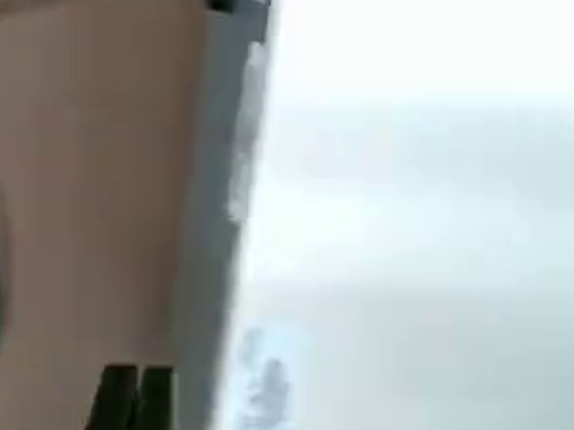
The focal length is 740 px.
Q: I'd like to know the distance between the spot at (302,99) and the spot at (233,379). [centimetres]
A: approx. 10.9 cm
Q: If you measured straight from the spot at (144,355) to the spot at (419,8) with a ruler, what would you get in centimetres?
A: approx. 32.3 cm
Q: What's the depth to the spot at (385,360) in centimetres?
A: approx. 29.3 cm
